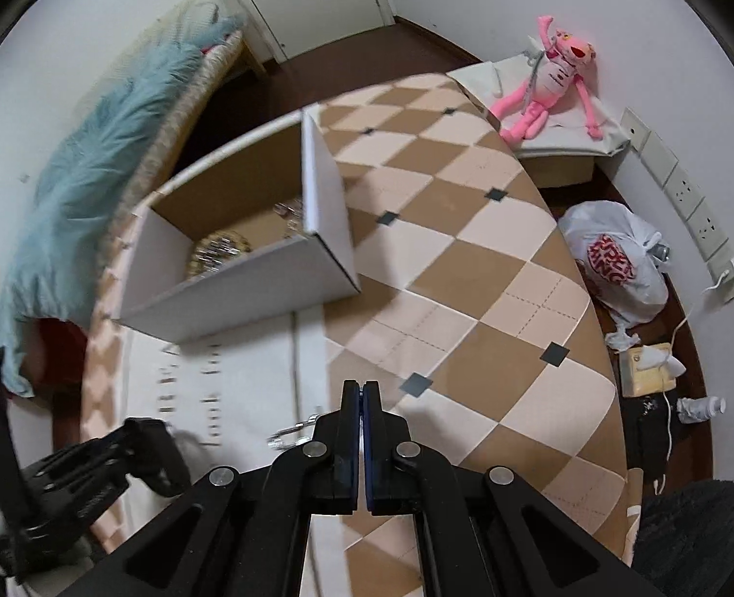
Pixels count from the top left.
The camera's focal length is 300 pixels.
### Camera distance of the surface at (111, 283)? Roughly is fine.
13 in

### The surface at (392, 566) and the surface at (529, 119): which of them is farther from the lens?
The surface at (529, 119)

### Is the surface at (515, 461) out past 2 in from the camera?
Yes

### Does the surface at (508, 394) sit beyond the 10 in mark from the camera?
No

### Let me know the depth of the surface at (252, 172). Roughly is fine.
9 in

### Depth reading at the surface at (430, 452)? Roughly is fine.
3 in

### Please give distance of the surface at (252, 172) from the surface at (111, 283). Roughly is fine.
12 in

